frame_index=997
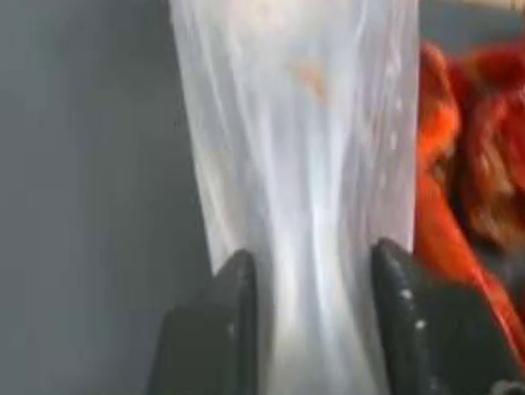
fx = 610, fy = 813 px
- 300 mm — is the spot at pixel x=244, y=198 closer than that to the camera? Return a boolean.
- true
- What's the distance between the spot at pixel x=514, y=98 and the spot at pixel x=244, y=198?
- Estimated: 117 mm.
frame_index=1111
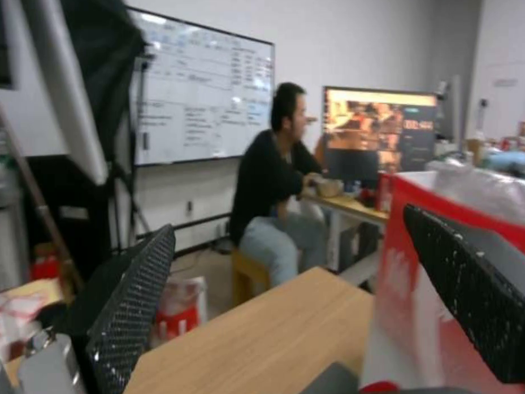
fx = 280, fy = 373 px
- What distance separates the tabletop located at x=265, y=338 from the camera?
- 584 mm from the camera.
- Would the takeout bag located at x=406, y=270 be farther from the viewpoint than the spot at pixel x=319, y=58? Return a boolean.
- false
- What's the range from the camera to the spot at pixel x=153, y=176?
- Approximately 2398 mm.
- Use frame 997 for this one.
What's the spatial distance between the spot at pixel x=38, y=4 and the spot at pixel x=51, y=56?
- It comes to 25 mm.
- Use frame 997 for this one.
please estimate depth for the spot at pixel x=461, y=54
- 242 mm, roughly.
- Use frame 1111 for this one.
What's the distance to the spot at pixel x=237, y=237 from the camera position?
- Somewhere near 1809 mm.
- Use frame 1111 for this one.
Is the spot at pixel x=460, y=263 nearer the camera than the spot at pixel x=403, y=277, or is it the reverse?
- The spot at pixel x=460, y=263, I think.
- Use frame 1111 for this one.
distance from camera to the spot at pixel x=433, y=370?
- Looks like 298 mm.
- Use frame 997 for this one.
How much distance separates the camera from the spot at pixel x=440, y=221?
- The camera is 165 mm from the spot at pixel x=440, y=221.
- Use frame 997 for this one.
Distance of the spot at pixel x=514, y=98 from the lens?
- 202 mm from the camera.
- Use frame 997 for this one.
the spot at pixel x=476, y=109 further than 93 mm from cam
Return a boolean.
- true
